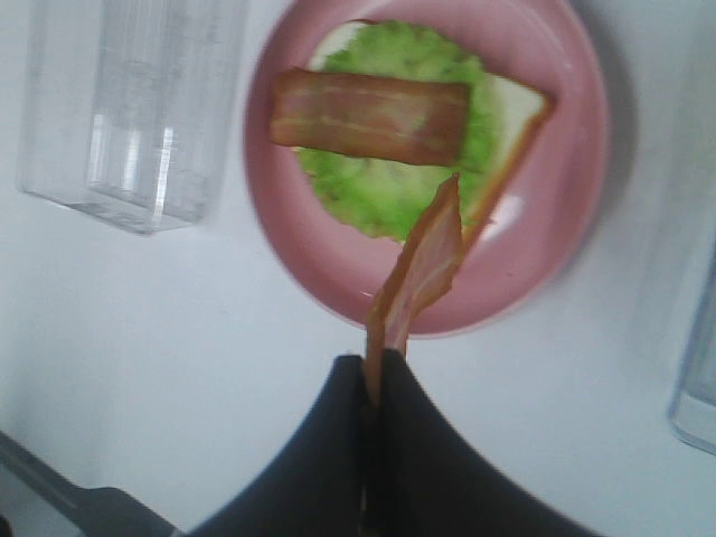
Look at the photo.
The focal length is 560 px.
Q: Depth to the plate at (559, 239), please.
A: roughly 10.5 inches
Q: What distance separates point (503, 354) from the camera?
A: roughly 11.9 inches
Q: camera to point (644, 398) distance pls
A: roughly 10.7 inches
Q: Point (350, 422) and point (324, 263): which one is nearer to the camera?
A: point (350, 422)
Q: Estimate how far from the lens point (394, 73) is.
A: roughly 11.5 inches
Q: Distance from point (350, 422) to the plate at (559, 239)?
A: roughly 8.1 inches
